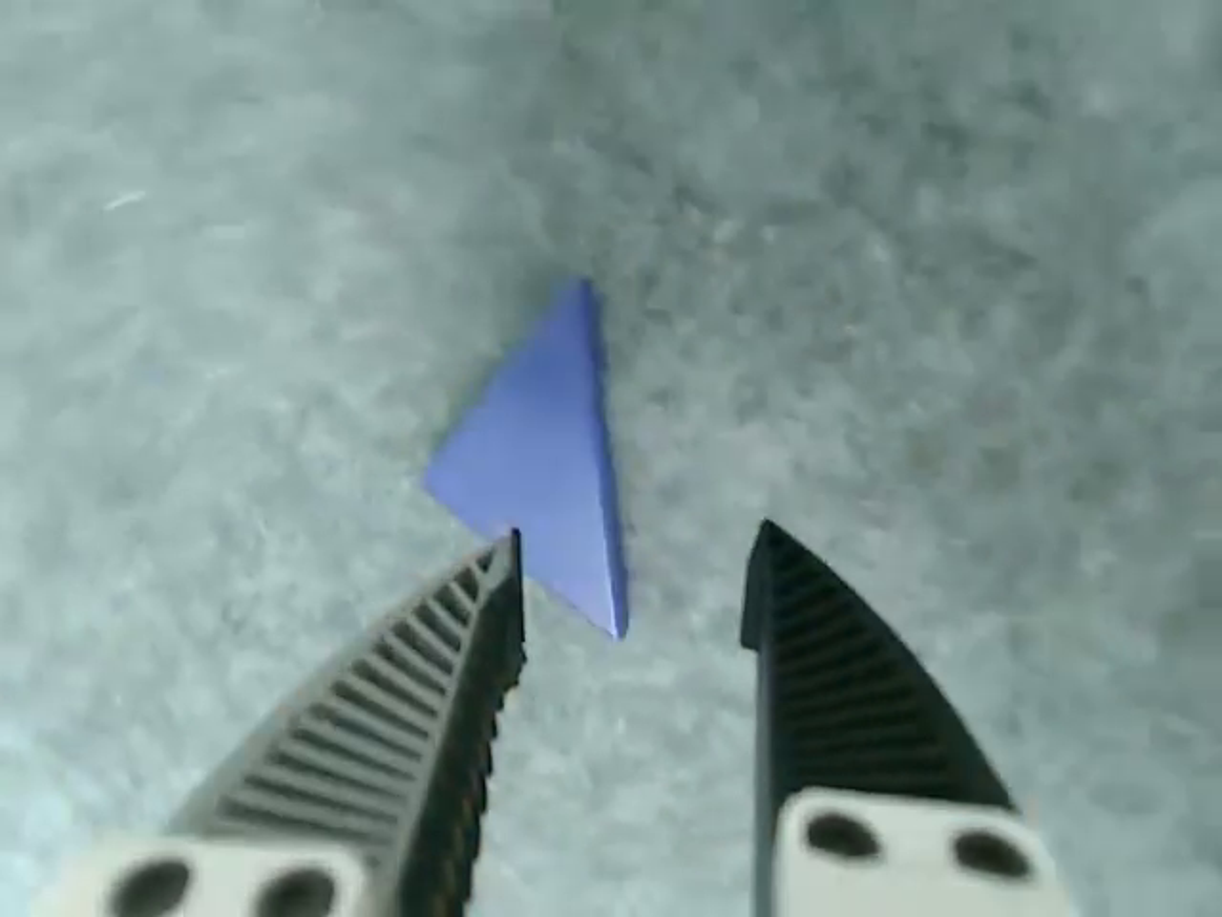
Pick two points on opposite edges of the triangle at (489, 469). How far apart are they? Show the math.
Physical size ≈ 3.5 cm
Endpoints: (423, 476), (611, 457)
Size in pixels = √((611 − 423)² + (476 − 457)²) = 189 px
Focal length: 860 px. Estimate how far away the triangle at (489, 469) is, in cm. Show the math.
Depth = focal length × physical size ÷ size in pixels = 860 × 3.5 ÷ 189 = 15.9 cm
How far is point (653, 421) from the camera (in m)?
0.155
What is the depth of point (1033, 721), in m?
0.160
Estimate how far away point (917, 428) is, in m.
0.148
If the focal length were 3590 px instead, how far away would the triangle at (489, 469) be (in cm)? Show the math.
Depth = focal length × physical size ÷ size in pixels = 3590 × 3.5 ÷ 189 = 66.5 cm
